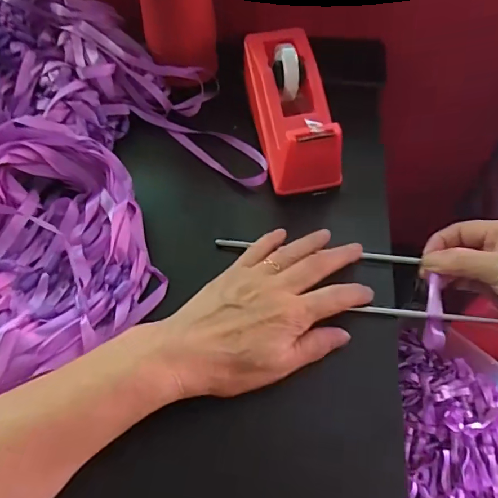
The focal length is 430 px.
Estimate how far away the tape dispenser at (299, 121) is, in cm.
38.6
